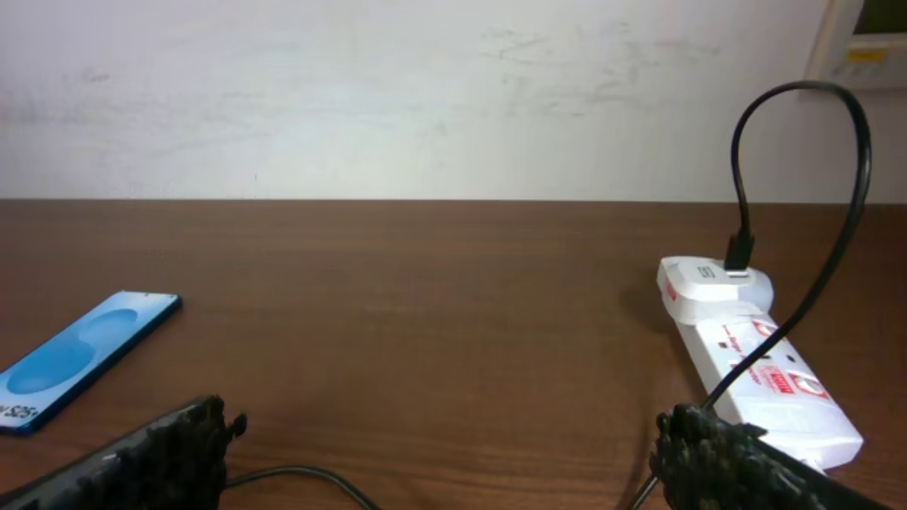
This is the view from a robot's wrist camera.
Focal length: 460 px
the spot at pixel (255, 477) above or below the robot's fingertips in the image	Below
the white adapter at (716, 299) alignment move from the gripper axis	Right: 0.194m, down: 0.098m
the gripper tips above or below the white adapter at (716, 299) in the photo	Below
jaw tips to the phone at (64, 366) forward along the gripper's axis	0.213m
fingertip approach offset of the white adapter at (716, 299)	0.220m
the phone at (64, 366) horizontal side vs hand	Left
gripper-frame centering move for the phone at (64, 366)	Left: 0.302m, down: 0.156m
